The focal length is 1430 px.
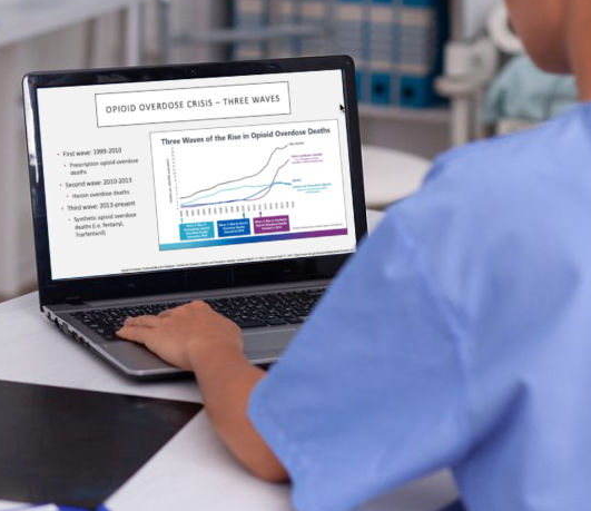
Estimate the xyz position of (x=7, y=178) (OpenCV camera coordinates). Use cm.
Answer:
(-69, -19, 347)

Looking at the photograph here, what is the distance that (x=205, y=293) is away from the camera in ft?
4.84

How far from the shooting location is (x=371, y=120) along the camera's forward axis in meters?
4.51

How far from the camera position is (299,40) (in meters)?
4.21

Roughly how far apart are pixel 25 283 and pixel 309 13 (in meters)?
1.21

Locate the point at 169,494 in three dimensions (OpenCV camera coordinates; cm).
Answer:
(-9, 18, 108)

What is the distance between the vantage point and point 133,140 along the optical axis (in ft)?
4.67

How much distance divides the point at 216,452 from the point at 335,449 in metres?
0.18

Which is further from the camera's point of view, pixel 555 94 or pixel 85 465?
pixel 555 94

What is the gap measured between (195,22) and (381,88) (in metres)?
0.63

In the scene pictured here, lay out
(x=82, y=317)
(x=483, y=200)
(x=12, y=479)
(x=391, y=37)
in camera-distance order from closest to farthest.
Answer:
(x=483, y=200), (x=12, y=479), (x=82, y=317), (x=391, y=37)

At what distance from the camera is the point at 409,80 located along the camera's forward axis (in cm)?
418

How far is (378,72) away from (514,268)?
3.36 m

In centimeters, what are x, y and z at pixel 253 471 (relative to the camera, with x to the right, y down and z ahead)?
(-3, 16, 110)

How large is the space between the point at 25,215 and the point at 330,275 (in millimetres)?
2238

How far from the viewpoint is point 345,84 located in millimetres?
1487

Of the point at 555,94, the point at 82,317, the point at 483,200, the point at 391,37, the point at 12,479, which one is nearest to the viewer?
the point at 483,200

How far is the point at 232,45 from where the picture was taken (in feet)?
14.5

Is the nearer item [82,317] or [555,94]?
[82,317]

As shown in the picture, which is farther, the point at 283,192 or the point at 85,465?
the point at 283,192

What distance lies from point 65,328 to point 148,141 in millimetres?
201

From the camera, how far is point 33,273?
3713 millimetres

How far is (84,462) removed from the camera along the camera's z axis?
1133mm
